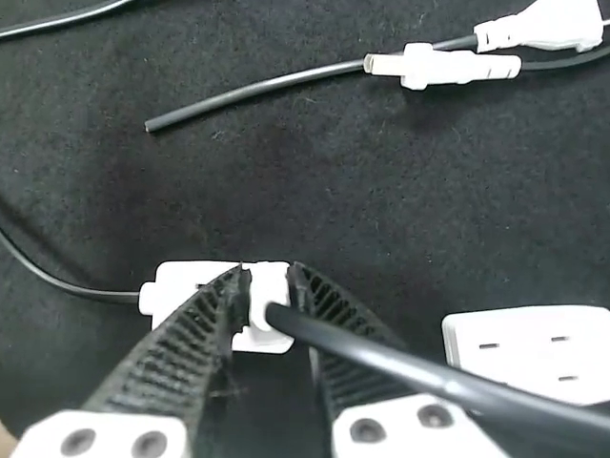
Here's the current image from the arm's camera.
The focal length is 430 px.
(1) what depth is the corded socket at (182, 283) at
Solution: 14.1 cm
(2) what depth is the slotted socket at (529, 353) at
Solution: 13.3 cm
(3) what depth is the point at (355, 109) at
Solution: 16.5 cm
